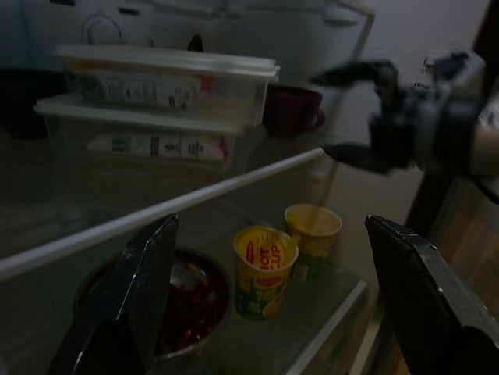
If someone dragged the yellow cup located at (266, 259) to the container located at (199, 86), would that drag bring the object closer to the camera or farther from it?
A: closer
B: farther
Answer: A
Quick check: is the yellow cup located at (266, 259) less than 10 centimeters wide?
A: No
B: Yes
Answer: B
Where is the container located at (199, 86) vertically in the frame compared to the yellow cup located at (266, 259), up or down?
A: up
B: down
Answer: A
